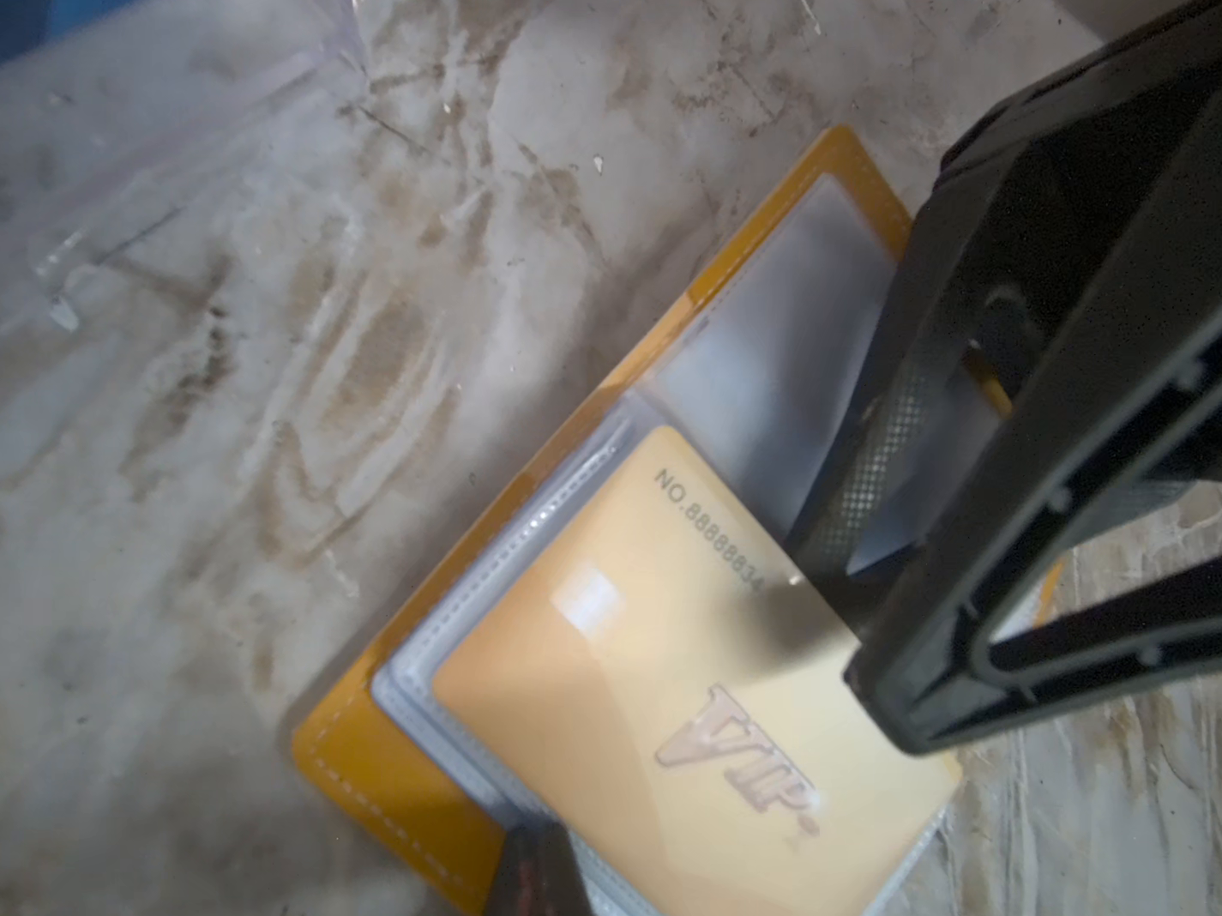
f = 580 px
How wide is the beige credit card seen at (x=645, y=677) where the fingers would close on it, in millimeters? 54 mm
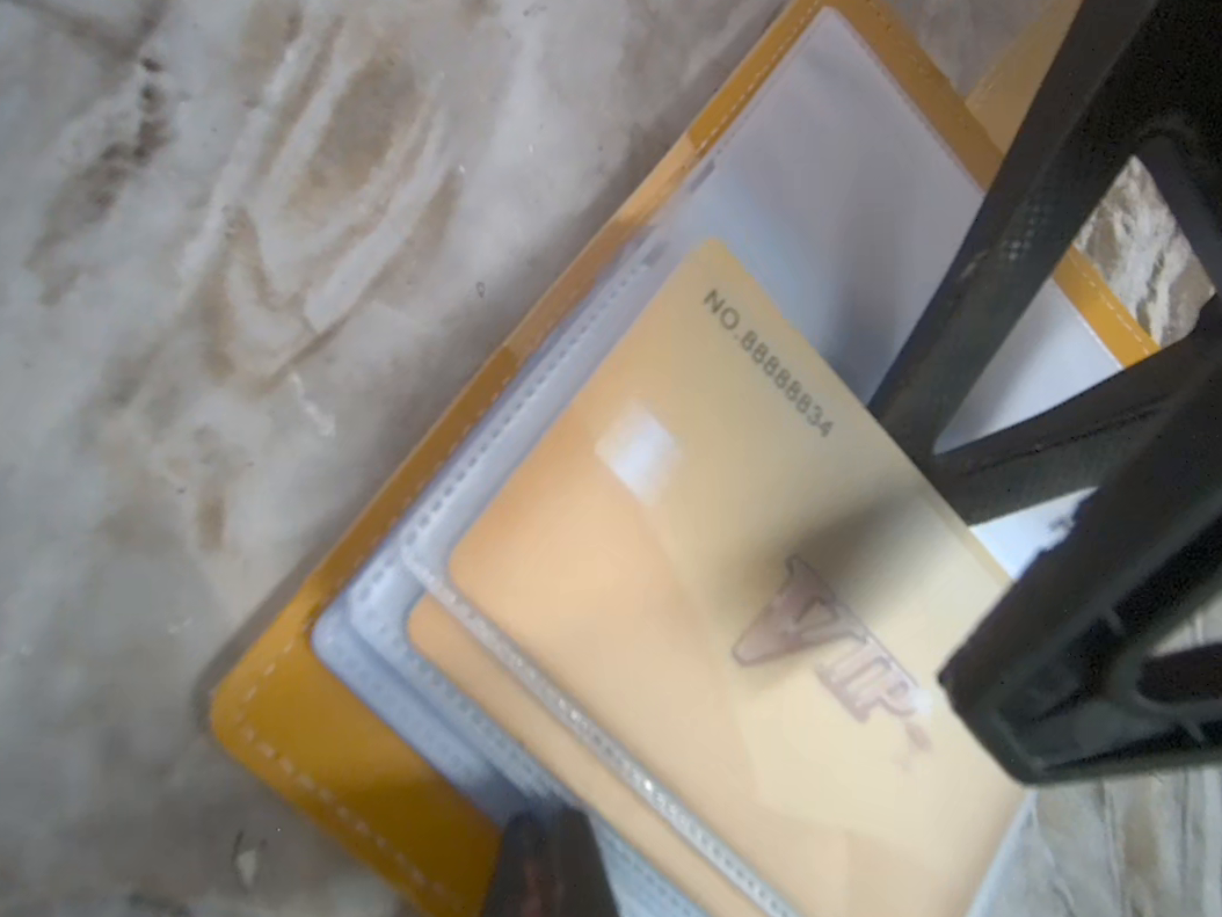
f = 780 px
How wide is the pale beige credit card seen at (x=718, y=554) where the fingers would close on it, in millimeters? 55 mm
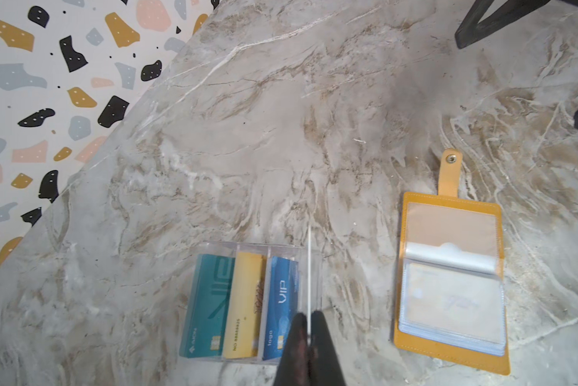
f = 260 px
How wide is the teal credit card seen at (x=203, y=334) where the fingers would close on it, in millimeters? 38 mm
